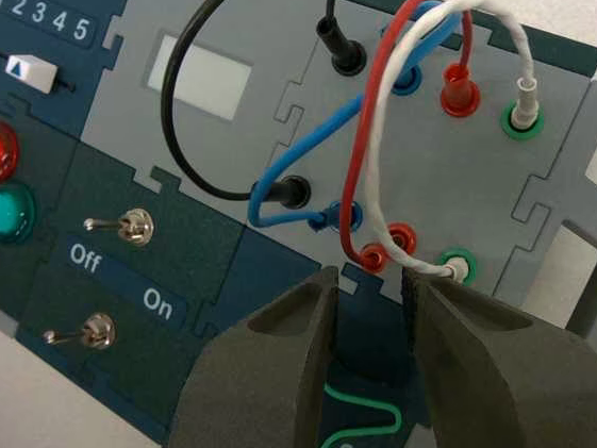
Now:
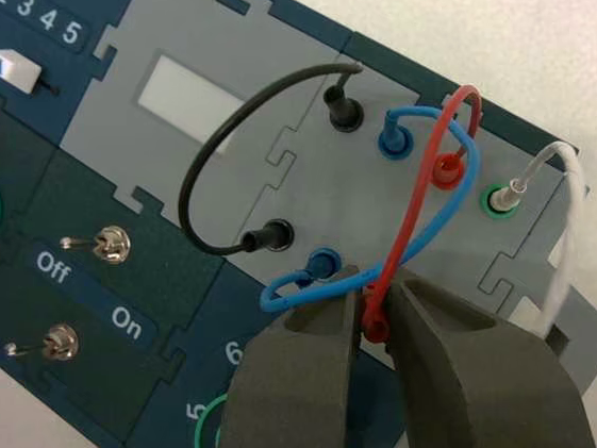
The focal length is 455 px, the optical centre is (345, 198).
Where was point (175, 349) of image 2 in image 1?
[206, 324]
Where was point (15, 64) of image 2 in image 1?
[32, 64]
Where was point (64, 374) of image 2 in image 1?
[105, 362]
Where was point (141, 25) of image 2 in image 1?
[142, 9]
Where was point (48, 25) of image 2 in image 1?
[60, 26]
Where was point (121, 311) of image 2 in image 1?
[151, 292]
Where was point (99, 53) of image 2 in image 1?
[107, 44]
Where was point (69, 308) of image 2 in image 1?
[104, 296]
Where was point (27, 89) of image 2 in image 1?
[45, 89]
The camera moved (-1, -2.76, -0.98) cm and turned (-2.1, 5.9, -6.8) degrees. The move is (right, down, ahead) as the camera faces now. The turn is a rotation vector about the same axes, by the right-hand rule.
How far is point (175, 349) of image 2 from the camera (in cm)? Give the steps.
Same point in image 1: (206, 324)
Lens distortion: small
Corrected for the turn = (206, 324) rotated by (2.1, -5.9, 6.8) degrees = (141, 290)
Parallax in y = 290 - 349 = -59 px
Pixels from centre = 290 - 198 = 92 px
Depth = (focal length * move down - pixels from centre * move ahead) / parallax = (455 * (-2.76) - 92 * (-0.98)) / (-59) = (-1255.8 - (-90.16)) / (-59) = -1165.64 / (-59) = 19.8 cm
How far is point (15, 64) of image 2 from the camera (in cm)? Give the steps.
Same point in image 1: (32, 64)
Lens distortion: small
Corrected for the turn = (32, 64) rotated by (2.1, -5.9, 6.8) degrees = (-26, -9)
Parallax in y = -9 - 64 = -73 px
Pixels from centre = -9 - 198 = -207 px
Depth = (focal length * move down - pixels from centre * move ahead) / parallax = (455 * (-2.76) - (-207) * (-0.98)) / (-73) = (-1255.8 - 202.86) / (-73) = -1458.66 / (-73) = 20.0 cm
